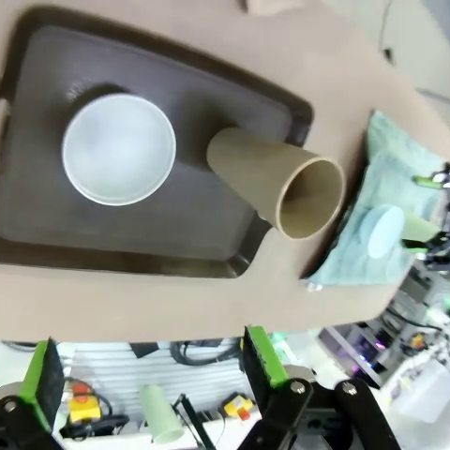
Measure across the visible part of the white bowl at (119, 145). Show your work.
Physical size ≈ 11.6 cm
Opposite edges: (78, 190), (159, 109)
Size in the image = √((159 - 78)² + (190 - 109)²) = 115 px
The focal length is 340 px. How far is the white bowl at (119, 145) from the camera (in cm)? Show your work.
Distance from the camera = focal length · physical size / size in the image = 340 · 11.6 / 115 = 34.3 cm
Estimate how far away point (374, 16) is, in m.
1.343
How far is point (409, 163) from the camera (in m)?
0.590
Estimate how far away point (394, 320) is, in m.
2.071
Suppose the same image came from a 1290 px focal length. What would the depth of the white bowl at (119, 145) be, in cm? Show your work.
Distance from the camera = focal length · physical size / size in the image = 1290 · 11.6 / 115 = 130.1 cm
